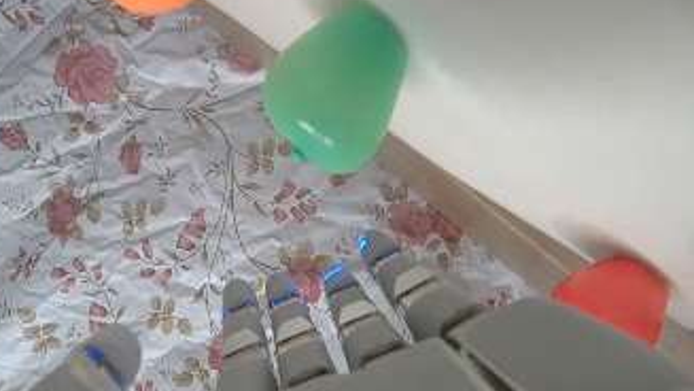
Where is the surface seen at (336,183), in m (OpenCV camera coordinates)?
(-0.017, -0.010, 0.596)

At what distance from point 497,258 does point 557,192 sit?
1.100 ft

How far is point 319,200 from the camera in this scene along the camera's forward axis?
1.939 feet

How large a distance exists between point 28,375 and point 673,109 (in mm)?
698

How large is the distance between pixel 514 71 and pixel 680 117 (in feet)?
0.20

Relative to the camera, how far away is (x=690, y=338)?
362 mm

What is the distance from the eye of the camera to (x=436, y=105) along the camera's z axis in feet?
0.96

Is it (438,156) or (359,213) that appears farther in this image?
(359,213)

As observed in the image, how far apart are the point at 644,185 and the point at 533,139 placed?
0.05 meters

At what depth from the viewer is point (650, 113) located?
0.18 meters

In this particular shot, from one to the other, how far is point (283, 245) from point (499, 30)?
42.0 cm

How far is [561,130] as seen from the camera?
22.7cm

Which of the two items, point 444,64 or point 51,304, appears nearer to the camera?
point 444,64

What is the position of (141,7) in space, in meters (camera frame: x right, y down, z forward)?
(-0.116, -0.095, 0.266)

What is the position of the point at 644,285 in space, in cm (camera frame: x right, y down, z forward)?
(16.2, 4.8, 27.8)

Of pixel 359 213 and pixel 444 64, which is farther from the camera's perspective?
pixel 359 213

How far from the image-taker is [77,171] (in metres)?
0.60

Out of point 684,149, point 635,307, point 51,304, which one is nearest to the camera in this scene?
point 684,149

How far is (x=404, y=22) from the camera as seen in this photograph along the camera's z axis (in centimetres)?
24.2

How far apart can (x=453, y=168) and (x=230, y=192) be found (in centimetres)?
32.0

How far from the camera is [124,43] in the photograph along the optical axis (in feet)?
2.00

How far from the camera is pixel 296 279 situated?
1.871 ft

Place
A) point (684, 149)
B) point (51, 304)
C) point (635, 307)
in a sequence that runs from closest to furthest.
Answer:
1. point (684, 149)
2. point (635, 307)
3. point (51, 304)
